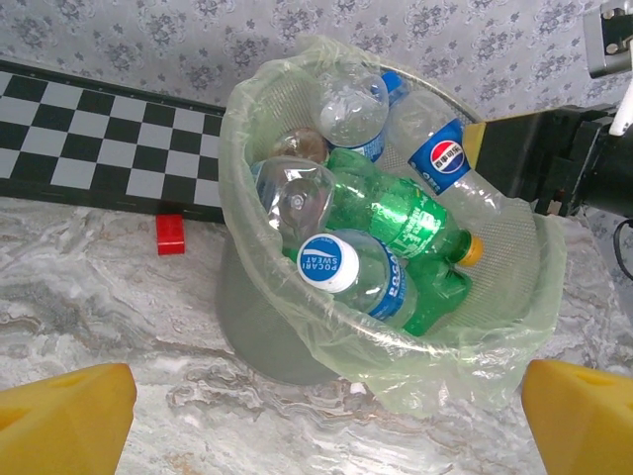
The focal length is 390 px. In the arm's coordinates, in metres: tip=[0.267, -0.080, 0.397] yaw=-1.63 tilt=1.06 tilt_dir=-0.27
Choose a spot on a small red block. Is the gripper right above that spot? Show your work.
Small red block: at (170, 235)
Where the gripper would land: (195, 461)
Gap right in the image: about -0.075 m
Gap up in the image: about 0.245 m
Image right, in the arm's axes = (cos(yaw), sin(yaw)) = (cos(-1.63), sin(-1.63)) = (-0.059, -0.998)
Image up, in the arm's axes = (-sin(yaw), cos(yaw)) = (0.998, -0.059)
Move = gap right * image right + gap up * image up = -0.075 * (-0.059, -0.998) + 0.245 * (0.998, -0.059) = (0.249, 0.060) m
Target = tip + move = (0.267, -0.080) + (0.249, 0.060) = (0.516, -0.020) m
Length of the move = sqrt(0.249^2 + 0.060^2) = 0.256 m
Lined up (within 0.02 m)? 0.256 >= 0.02, so no
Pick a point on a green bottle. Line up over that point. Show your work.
Green bottle: at (396, 212)
Where the gripper would land: (195, 461)
Gap right in the image: about 0.103 m
Gap up in the image: about 0.160 m
Image right, in the arm's axes = (cos(yaw), sin(yaw)) = (cos(-1.63), sin(-1.63)) = (-0.059, -0.998)
Image up, in the arm's axes = (-sin(yaw), cos(yaw)) = (0.998, -0.059)
Move = gap right * image right + gap up * image up = 0.103 * (-0.059, -0.998) + 0.160 * (0.998, -0.059) = (0.154, -0.112) m
Target = tip + move = (0.267, -0.080) + (0.154, -0.112) = (0.421, -0.192) m
Length of the move = sqrt(0.154^2 + (-0.112)^2) = 0.190 m
Lined up before moving (within 0.02 m)? 0.190 >= 0.02, so no
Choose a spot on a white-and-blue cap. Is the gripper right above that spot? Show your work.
White-and-blue cap: at (341, 270)
Where the gripper would land: (195, 461)
Gap right in the image: about 0.039 m
Gap up in the image: about 0.078 m
Image right, in the arm's axes = (cos(yaw), sin(yaw)) = (cos(-1.63), sin(-1.63)) = (-0.059, -0.998)
Image up, in the arm's axes = (-sin(yaw), cos(yaw)) = (0.998, -0.059)
Move = gap right * image right + gap up * image up = 0.039 * (-0.059, -0.998) + 0.078 * (0.998, -0.059) = (0.076, -0.044) m
Target = tip + move = (0.267, -0.080) + (0.076, -0.044) = (0.343, -0.124) m
Length of the move = sqrt(0.076^2 + (-0.044)^2) = 0.088 m
Lined up (within 0.02 m)? 0.088 >= 0.02, so no
